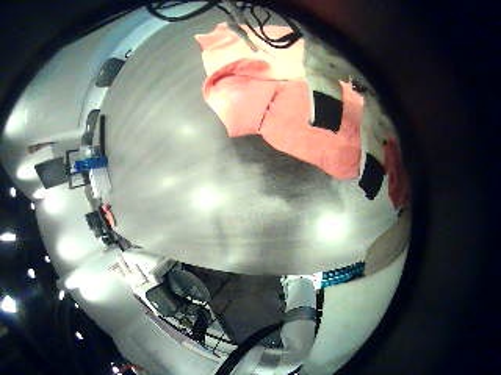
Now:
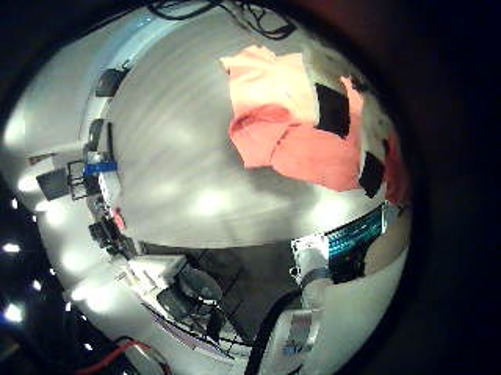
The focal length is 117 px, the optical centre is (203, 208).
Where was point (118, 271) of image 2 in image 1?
[112, 261]
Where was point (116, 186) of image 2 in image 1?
[106, 183]
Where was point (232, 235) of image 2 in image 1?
[217, 258]
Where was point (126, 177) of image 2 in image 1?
[115, 174]
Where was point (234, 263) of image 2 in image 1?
hidden
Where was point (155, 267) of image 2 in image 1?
[147, 262]
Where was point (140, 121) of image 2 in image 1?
[129, 115]
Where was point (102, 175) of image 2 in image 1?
[92, 172]
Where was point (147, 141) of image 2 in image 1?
[134, 139]
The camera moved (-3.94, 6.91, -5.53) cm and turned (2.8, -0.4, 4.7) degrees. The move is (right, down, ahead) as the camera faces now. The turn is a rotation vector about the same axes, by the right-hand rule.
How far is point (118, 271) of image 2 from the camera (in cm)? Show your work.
In image 1: (112, 261)
Lens distortion: too large to triangulate
Estimated depth ≈ 321.3 cm
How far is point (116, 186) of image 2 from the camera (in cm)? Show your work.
In image 1: (106, 183)
Lens distortion: too large to triangulate
Estimated depth ≈ 67.1 cm
